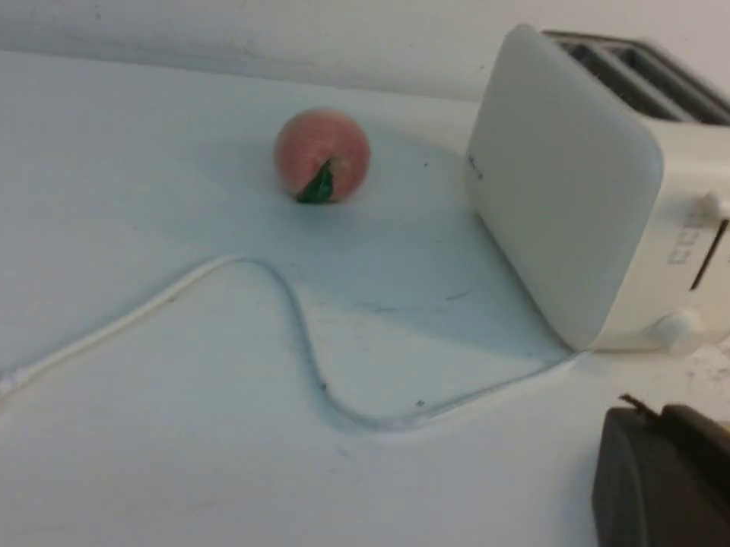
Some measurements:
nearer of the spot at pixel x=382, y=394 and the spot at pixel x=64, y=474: spot at pixel x=64, y=474
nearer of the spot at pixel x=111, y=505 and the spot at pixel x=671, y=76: spot at pixel x=111, y=505
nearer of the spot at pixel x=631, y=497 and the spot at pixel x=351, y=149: spot at pixel x=631, y=497
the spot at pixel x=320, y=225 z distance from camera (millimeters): 542
